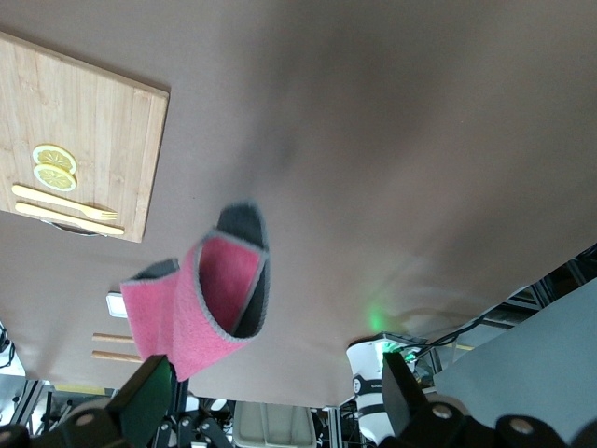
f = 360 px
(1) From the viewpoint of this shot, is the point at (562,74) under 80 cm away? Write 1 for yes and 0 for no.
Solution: 1
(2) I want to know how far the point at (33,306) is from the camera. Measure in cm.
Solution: Approximately 91.3 cm.
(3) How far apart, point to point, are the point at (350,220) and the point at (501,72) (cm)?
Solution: Approximately 33.1 cm.
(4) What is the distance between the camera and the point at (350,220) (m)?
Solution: Approximately 0.677 m.
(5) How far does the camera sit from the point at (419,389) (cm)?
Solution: Approximately 11.8 cm.
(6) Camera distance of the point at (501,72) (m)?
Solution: Approximately 0.464 m.
